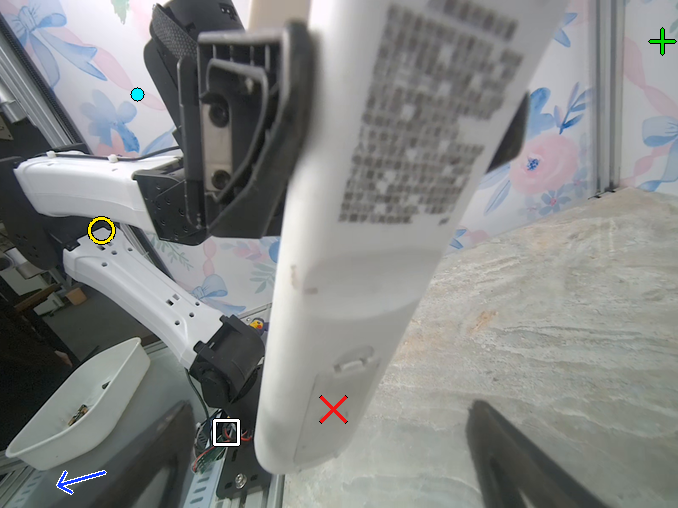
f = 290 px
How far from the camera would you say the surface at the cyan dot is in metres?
0.530
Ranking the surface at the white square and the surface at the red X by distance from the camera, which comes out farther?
surface at the white square
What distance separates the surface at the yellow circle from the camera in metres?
0.324
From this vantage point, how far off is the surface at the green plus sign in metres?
0.483
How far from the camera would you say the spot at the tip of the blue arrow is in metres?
0.445
